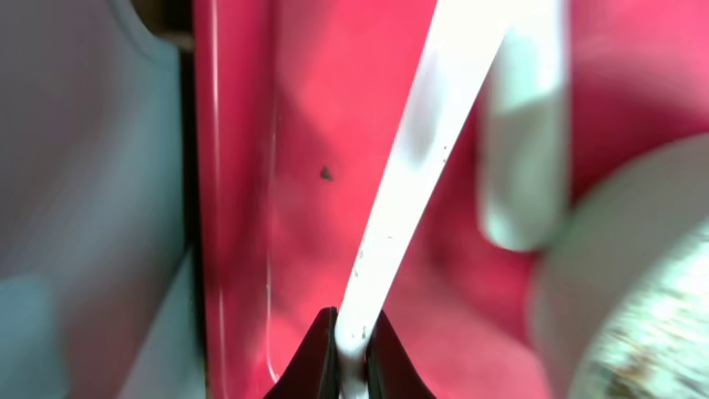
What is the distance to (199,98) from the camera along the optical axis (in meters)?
0.09

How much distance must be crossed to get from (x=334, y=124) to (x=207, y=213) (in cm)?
4.2

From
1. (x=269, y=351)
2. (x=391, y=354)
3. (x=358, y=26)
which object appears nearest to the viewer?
(x=391, y=354)

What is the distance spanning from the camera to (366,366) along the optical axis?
8.2 cm

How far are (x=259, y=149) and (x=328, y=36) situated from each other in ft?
0.12

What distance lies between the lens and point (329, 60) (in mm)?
95

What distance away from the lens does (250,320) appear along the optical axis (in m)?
0.12

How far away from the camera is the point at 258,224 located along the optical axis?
0.11 meters

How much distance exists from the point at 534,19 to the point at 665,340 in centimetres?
10.3

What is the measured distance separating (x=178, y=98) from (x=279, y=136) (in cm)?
2.7

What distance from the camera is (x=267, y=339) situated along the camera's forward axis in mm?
125

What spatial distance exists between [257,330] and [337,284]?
0.102ft

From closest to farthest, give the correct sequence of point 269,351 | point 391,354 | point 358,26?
point 391,354 → point 358,26 → point 269,351

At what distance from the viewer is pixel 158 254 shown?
89 mm

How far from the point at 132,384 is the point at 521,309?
11.5 centimetres

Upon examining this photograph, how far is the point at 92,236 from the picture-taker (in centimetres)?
6.7

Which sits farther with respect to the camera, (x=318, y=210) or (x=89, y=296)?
(x=318, y=210)

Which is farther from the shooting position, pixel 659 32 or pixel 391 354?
pixel 659 32

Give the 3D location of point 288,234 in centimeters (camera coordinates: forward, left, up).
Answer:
(11.2, 2.1, -1.1)

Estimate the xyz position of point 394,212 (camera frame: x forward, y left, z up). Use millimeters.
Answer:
(77, -8, -3)

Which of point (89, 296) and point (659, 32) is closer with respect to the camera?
point (89, 296)

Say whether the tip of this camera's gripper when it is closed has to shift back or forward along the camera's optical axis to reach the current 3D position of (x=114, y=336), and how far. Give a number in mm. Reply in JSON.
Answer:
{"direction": "back", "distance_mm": 18}

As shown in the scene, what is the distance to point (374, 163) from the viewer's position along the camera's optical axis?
0.343ft

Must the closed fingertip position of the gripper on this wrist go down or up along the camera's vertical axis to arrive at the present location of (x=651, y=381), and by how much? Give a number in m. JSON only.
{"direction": "down", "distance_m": 0.023}

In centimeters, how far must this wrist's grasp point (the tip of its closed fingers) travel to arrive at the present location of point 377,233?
3.2

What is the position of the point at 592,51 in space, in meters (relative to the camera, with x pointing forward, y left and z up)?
(0.095, -0.063, 0.040)

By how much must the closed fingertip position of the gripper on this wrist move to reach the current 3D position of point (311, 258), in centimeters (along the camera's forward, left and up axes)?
(1.9, 1.3, 1.5)
